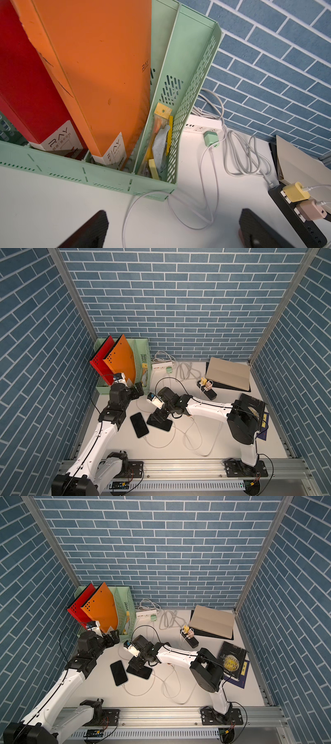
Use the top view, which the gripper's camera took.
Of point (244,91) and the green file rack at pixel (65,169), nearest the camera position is the green file rack at pixel (65,169).
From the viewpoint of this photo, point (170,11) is 294 mm away.
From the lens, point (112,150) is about 260 mm away.
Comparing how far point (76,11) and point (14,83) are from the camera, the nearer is point (76,11).
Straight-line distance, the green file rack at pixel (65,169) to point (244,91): 538 mm.
